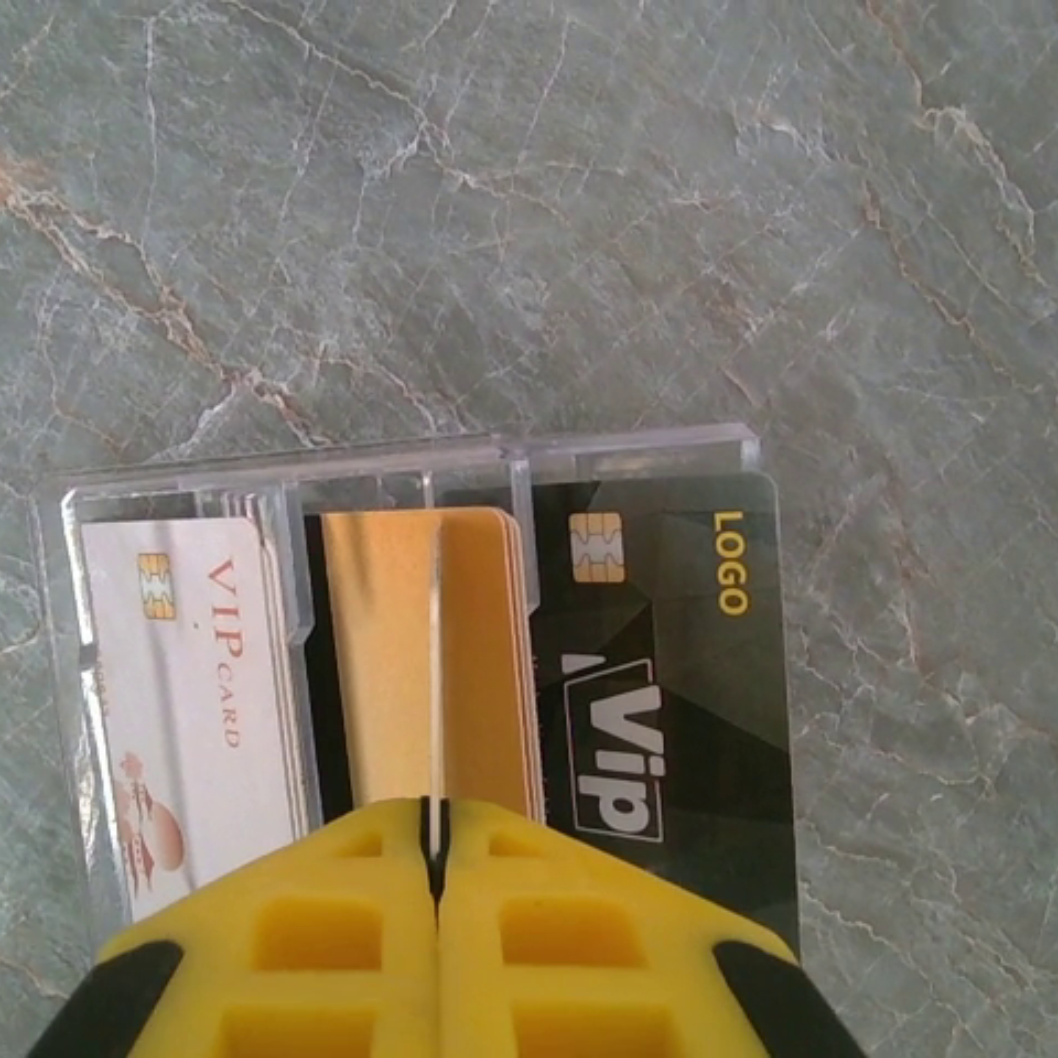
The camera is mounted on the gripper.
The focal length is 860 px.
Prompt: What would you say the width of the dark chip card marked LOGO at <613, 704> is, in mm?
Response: 15 millimeters

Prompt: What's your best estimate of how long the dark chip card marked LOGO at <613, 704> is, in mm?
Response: 28 millimeters

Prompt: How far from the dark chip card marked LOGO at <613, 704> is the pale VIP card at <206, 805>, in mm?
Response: 70 millimeters

